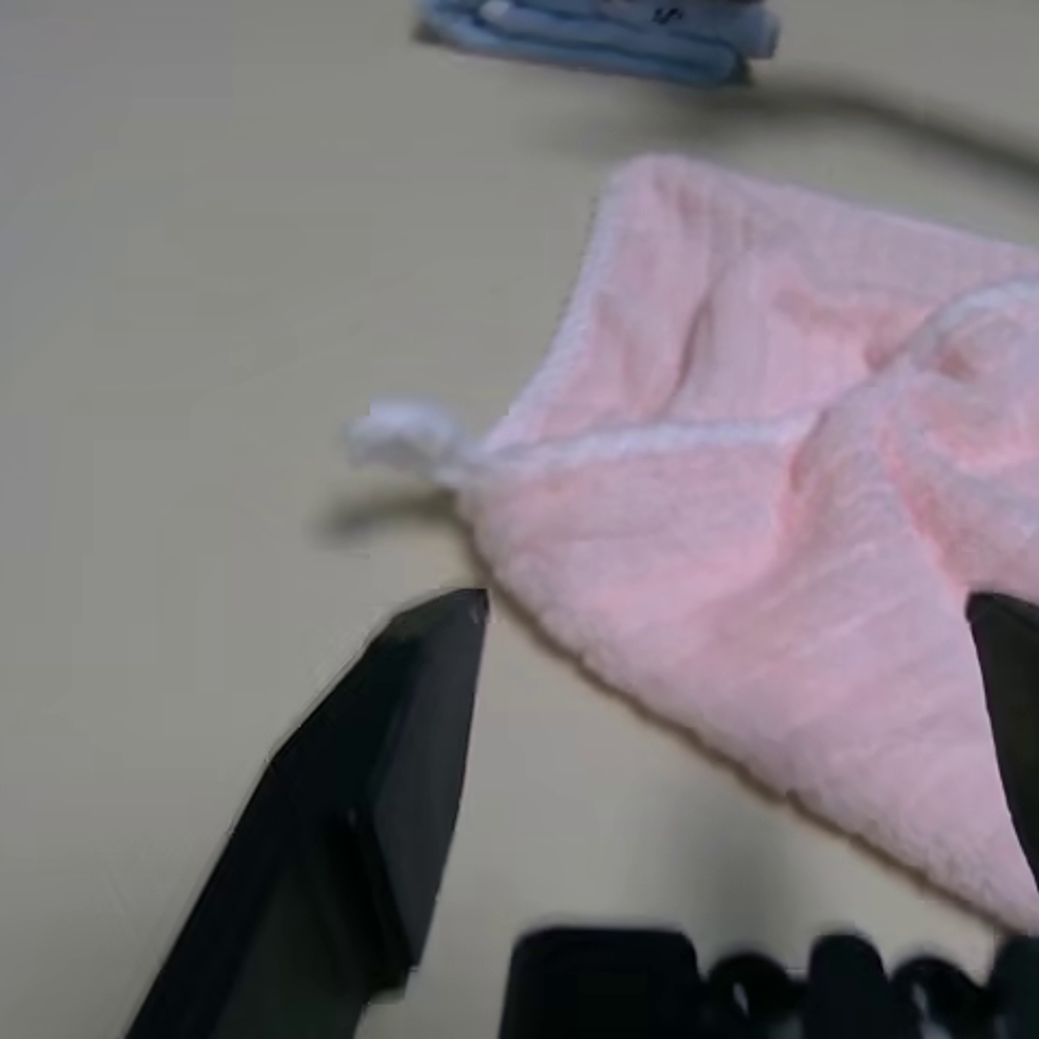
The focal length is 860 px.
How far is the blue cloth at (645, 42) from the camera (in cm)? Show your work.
Actual size ≈ 16.2 cm
Opposite edges: (449, 42), (773, 42)
Apparent size = 773 − 449 = 324 px
Depth = focal length × actual size / apparent size = 860 × 16.2 / 324 = 43.0 cm
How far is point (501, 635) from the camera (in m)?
0.20
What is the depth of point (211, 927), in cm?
6.4
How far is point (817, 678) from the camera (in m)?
0.20
